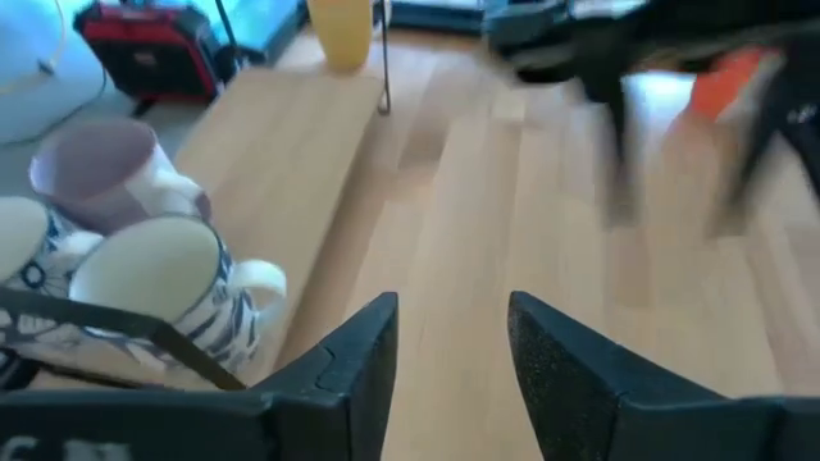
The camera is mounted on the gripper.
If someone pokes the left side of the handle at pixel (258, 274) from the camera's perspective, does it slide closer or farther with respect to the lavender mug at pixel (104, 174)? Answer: farther
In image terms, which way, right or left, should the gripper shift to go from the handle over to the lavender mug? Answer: left
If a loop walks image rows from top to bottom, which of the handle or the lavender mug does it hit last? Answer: the handle
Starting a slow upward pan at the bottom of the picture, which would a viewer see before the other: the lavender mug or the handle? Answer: the handle
